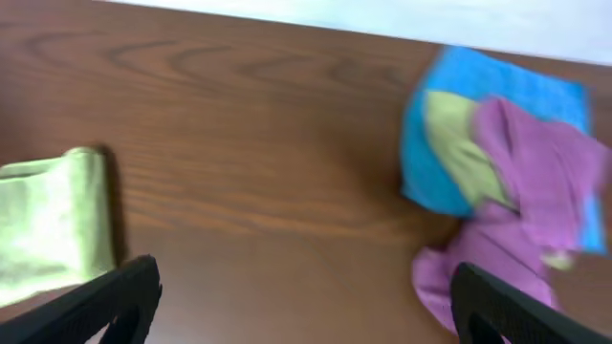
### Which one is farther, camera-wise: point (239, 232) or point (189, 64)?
point (189, 64)

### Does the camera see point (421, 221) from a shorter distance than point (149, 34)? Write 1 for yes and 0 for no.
1

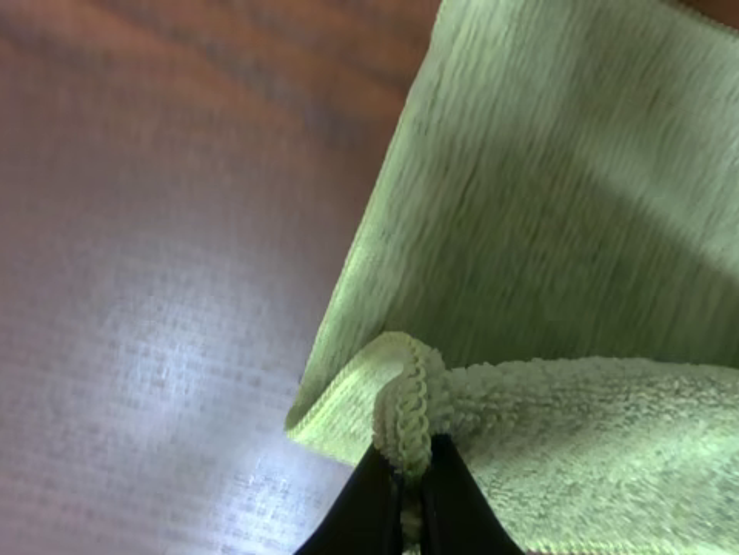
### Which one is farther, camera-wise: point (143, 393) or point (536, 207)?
point (143, 393)

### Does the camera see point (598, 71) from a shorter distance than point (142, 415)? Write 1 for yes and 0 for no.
1

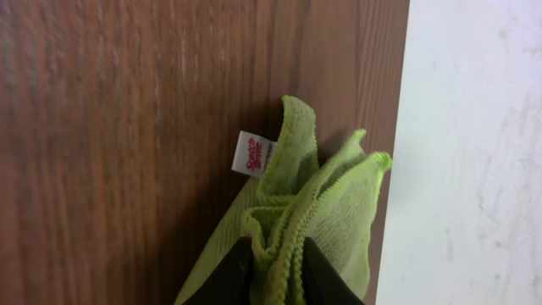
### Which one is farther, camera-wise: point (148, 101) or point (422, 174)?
point (422, 174)

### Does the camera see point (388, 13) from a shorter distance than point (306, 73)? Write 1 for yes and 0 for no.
0

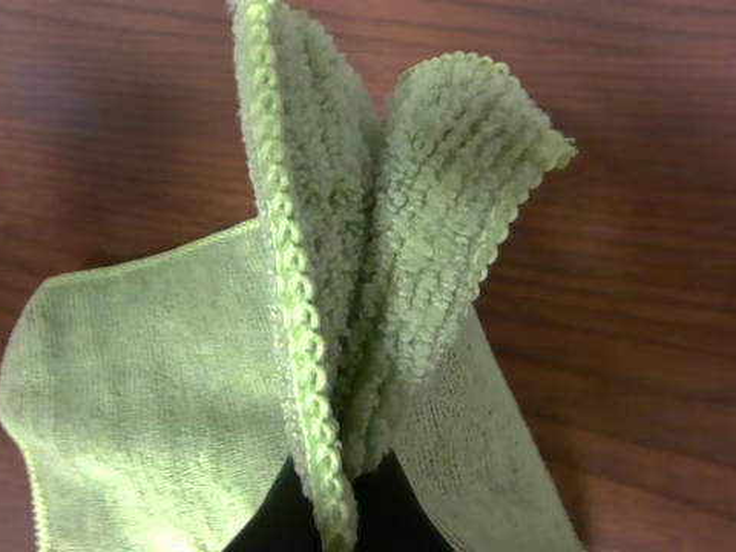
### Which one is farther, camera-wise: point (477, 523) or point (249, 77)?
point (477, 523)

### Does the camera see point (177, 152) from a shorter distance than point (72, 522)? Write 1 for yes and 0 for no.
0

